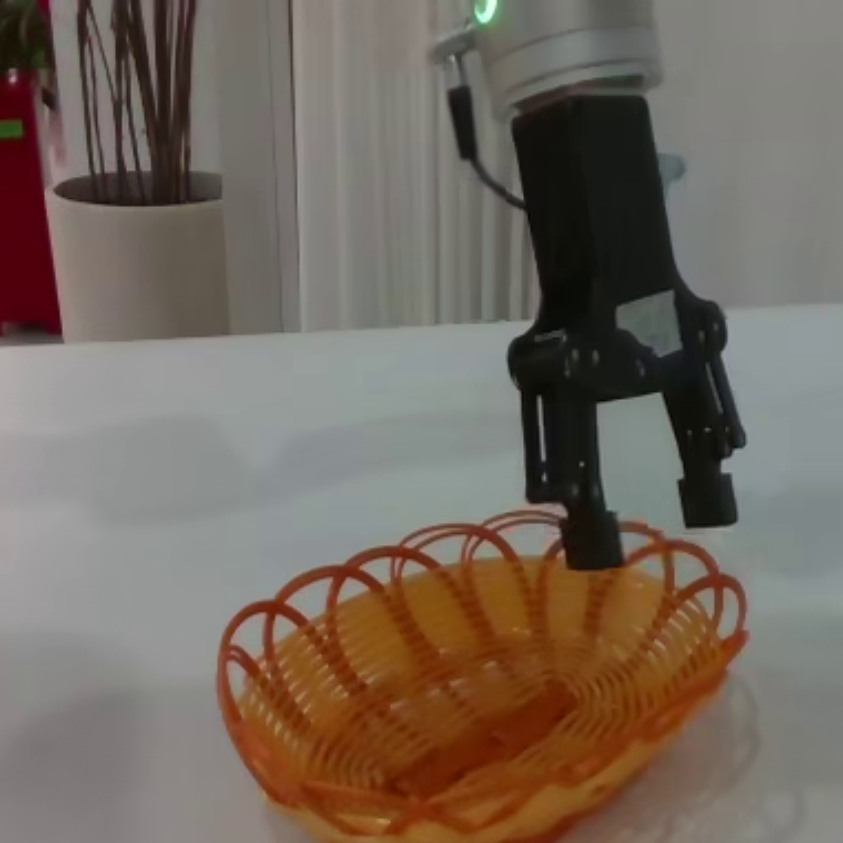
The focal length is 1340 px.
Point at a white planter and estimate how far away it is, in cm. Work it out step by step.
Location: (140, 271)
Edge pixels: (56, 261), (225, 253)
Size in the image = sqrt((225 - 56)^2 + (261 - 253)^2) = 169 px
Actual size ≈ 30.3 cm
Distance = focal length * actual size / size in the image = 1340 * 30.3 / 169 = 240.2 cm
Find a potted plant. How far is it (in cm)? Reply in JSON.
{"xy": [136, 222], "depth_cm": 238.1}
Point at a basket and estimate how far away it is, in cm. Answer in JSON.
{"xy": [438, 711], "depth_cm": 44.8}
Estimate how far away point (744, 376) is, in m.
0.779
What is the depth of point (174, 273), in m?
2.457
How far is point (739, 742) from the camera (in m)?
0.437
